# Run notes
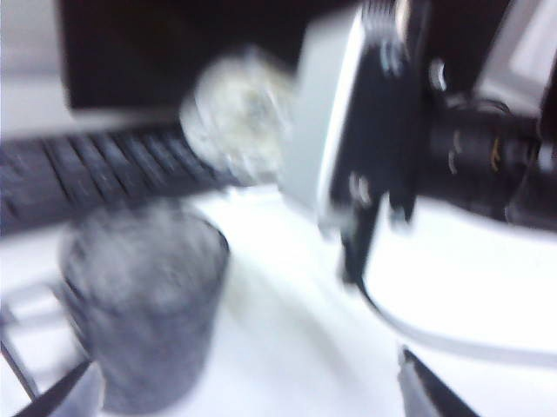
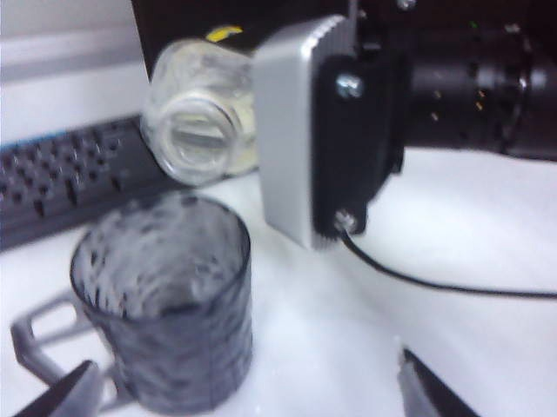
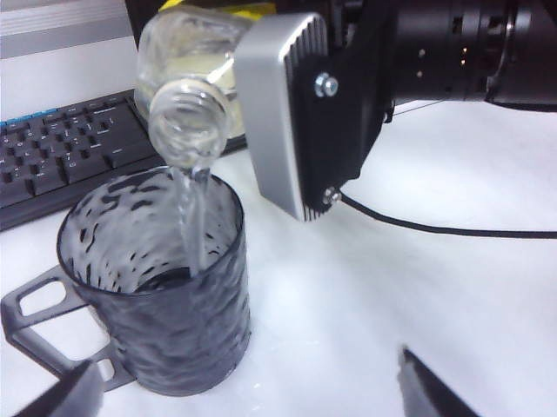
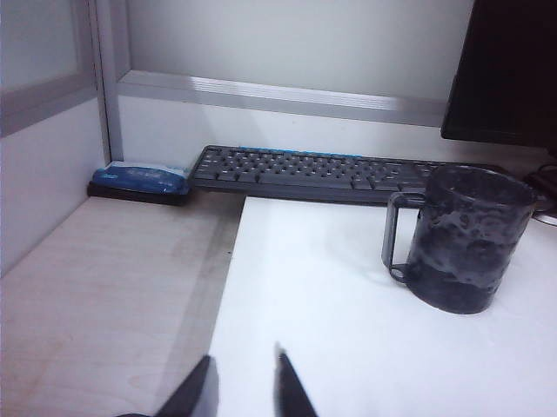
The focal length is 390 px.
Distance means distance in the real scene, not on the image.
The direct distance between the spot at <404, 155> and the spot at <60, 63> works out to 0.460 m.
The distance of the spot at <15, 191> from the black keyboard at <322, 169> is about 0.337 m.
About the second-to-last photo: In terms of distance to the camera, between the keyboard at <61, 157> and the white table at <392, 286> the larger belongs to the keyboard.
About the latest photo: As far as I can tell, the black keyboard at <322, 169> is 0.511 m from the camera.
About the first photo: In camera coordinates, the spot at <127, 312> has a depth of 0.162 m.
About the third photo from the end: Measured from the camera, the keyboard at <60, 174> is 0.334 m away.
